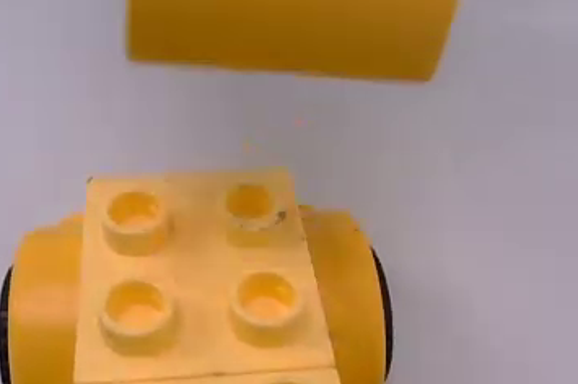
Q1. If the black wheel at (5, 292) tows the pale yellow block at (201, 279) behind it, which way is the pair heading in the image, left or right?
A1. left

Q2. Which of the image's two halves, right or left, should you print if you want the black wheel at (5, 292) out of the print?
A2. right

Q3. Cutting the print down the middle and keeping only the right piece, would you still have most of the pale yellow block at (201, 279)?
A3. no

